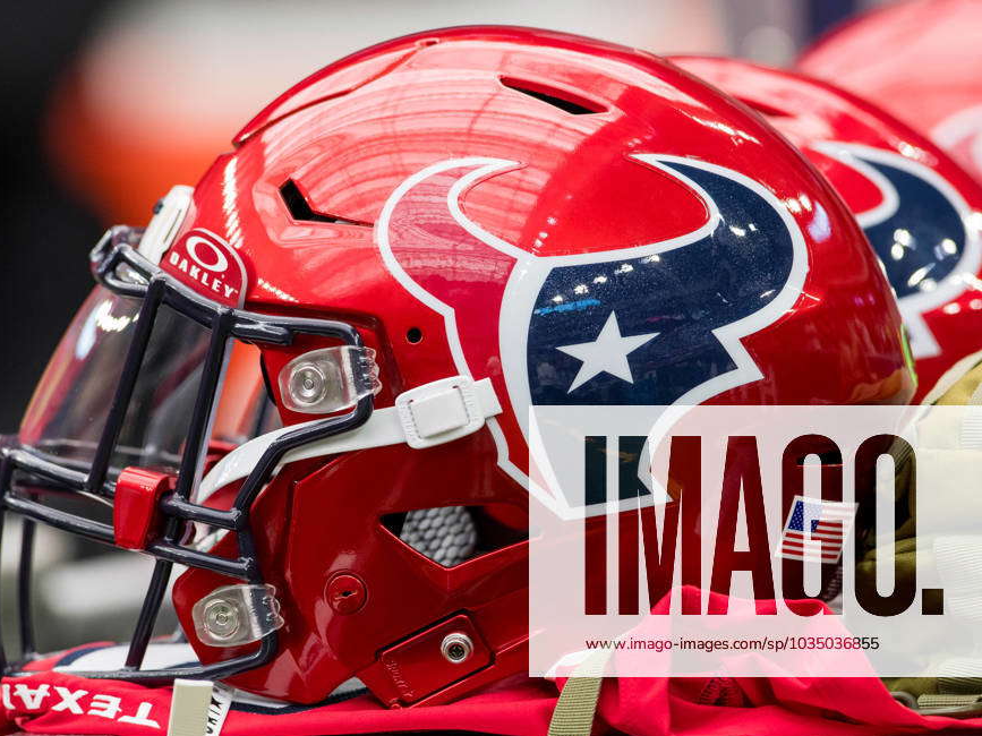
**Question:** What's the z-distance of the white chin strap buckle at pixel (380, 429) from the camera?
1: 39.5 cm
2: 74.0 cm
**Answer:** 2

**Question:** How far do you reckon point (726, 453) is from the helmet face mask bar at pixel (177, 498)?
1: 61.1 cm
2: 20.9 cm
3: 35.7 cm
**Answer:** 2

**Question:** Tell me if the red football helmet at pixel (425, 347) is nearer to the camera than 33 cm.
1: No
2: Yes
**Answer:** 1

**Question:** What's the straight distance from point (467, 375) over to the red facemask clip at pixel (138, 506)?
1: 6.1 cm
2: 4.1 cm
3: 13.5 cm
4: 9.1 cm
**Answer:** 3

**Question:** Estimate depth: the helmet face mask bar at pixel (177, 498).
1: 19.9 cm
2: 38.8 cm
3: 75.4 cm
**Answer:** 3

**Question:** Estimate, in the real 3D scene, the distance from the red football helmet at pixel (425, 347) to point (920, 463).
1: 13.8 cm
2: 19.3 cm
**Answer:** 2

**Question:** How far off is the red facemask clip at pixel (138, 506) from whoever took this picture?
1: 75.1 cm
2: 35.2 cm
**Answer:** 1

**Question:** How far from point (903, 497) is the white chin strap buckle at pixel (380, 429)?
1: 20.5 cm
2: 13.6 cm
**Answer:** 1

